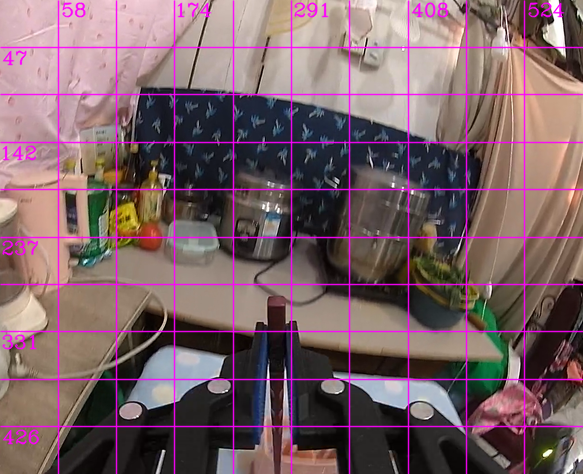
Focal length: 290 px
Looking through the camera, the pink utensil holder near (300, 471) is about 0.263m away.
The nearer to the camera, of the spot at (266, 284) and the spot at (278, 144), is the spot at (266, 284).
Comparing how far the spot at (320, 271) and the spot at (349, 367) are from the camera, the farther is the spot at (320, 271).
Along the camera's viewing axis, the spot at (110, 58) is 0.656m out.
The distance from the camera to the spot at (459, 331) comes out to 0.802m.
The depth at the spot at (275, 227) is 0.867m.
